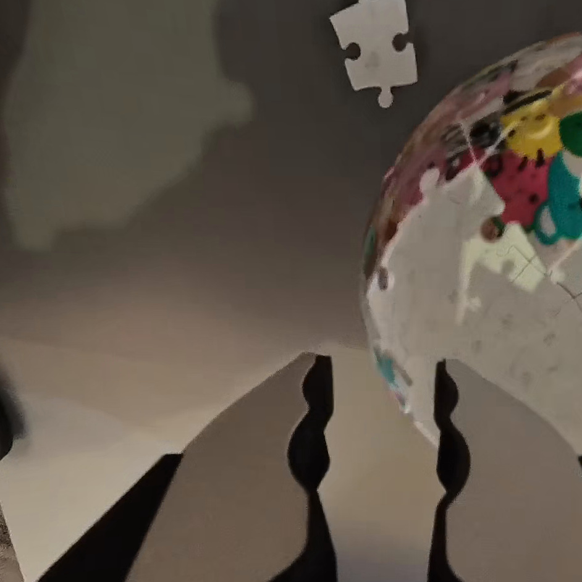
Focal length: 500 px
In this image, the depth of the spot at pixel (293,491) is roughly 8cm.
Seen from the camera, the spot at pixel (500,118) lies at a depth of 11cm.
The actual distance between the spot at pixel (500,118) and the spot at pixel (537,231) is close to 3cm.
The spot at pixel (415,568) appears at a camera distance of 31cm.
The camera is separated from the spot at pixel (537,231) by 10cm.
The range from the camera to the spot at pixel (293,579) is 6cm.
